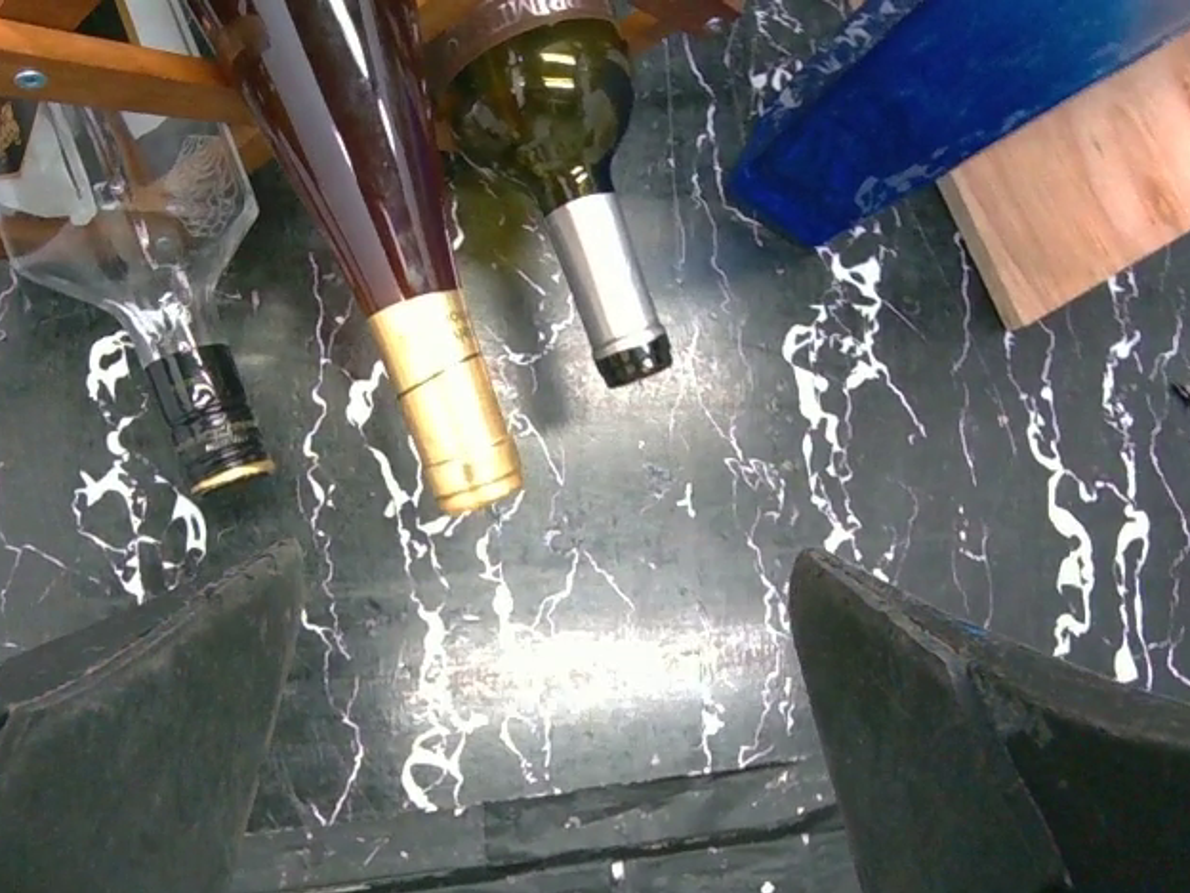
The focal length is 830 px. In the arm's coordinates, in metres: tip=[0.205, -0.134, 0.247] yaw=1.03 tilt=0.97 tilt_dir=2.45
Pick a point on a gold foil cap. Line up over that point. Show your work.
Gold foil cap: pixel (420, 329)
Spot straight below the gripper: (438, 544)
Offset right in the picture ≈ -0.018 m
Offset up in the picture ≈ 0.063 m
Picture right, in the arm's axes = (cos(yaw), sin(yaw)) = (cos(1.03), sin(1.03)) = (0.515, 0.857)
Picture up, in the arm's axes = (-sin(yaw), cos(yaw)) = (-0.857, 0.515)
Move = offset right × picture right + offset up × picture up = -0.018 × (0.515, 0.857) + 0.063 × (-0.857, 0.515) = (-0.063, 0.017) m
Goal = tip + move = (0.205, -0.134) + (-0.063, 0.017) = (0.142, -0.117) m
Length of the move = √((-0.063)² + 0.017²) = 0.065 m
Lined up before the move (within 0.02 m)? 0.065 ≥ 0.02, so no
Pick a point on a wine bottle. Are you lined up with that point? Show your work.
Wine bottle: pixel (319, 56)
Spot straight below the gripper: (438, 544)
Offset right in the picture ≈ -0.047 m
Offset up in the picture ≈ 0.132 m
Picture right, in the arm's axes = (cos(yaw), sin(yaw)) = (cos(1.03), sin(1.03)) = (0.515, 0.857)
Picture up, in the arm's axes = (-sin(yaw), cos(yaw)) = (-0.857, 0.515)
Move = offset right × picture right + offset up × picture up = -0.047 × (0.515, 0.857) + 0.132 × (-0.857, 0.515) = (-0.137, 0.028) m
Goal = tip + move = (0.205, -0.134) + (-0.137, 0.028) = (0.068, -0.106) m
Length of the move = √((-0.137)² + 0.028²) = 0.140 m
Lined up (within 0.02 m)? 0.140 ≥ 0.02, so no
